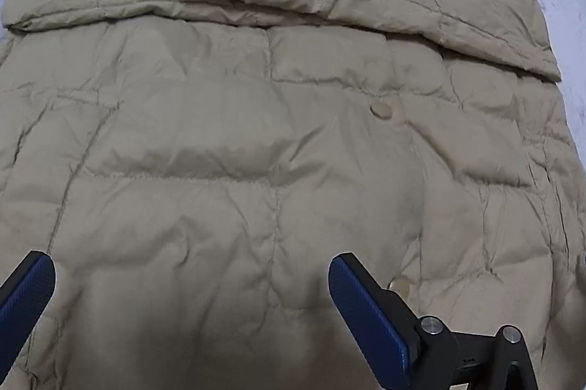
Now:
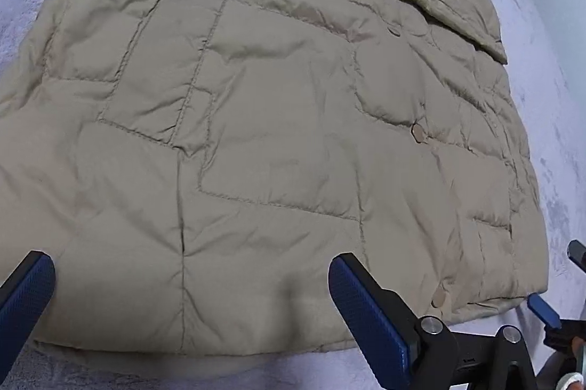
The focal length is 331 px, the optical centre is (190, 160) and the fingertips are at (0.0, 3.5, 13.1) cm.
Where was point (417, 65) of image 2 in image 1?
[412, 171]
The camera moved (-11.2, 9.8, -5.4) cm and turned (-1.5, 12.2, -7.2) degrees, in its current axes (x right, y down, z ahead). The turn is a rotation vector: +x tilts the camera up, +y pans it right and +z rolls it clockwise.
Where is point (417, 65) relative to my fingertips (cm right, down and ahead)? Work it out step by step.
Match in image 1: (412, 171)
Lens distortion: too large to triangulate
Depth by eye ≈ 23.3 cm
Right of the camera ≈ 20.1 cm
Down from the camera ≈ -8.4 cm
From the fingertips = (right, down, depth) − fingertips = (20.1, -8.4, 23.3) − (0.0, 3.5, 13.1) = (20.1, -11.9, 10.2) cm
Would the fingertips close on that exact spot? no
